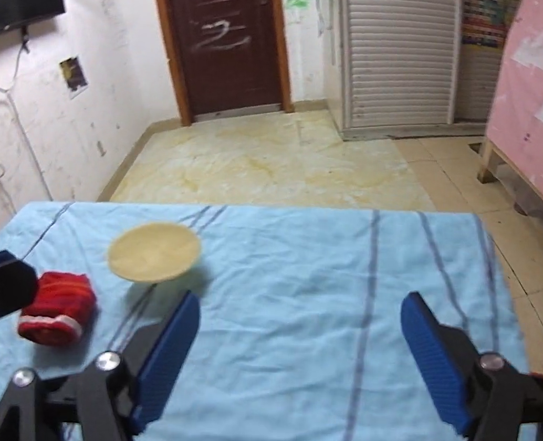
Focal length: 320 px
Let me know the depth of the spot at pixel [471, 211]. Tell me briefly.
Roughly 133.8cm.

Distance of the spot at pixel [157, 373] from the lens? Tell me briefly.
About 7.9cm.

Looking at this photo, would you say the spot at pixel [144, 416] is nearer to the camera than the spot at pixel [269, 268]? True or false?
True.

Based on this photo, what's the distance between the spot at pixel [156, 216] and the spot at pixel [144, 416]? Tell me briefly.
Around 27.2cm, point to point.

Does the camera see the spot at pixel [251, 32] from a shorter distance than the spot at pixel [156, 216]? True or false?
False.

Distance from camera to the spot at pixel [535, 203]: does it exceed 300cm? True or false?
False.

